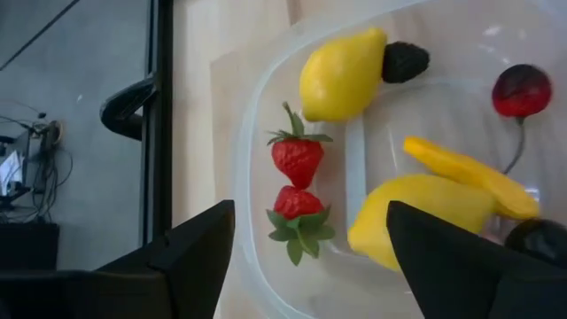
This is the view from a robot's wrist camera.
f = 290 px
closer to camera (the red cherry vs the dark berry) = The red cherry
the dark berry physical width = 1.0 inches
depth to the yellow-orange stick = 5.4 inches
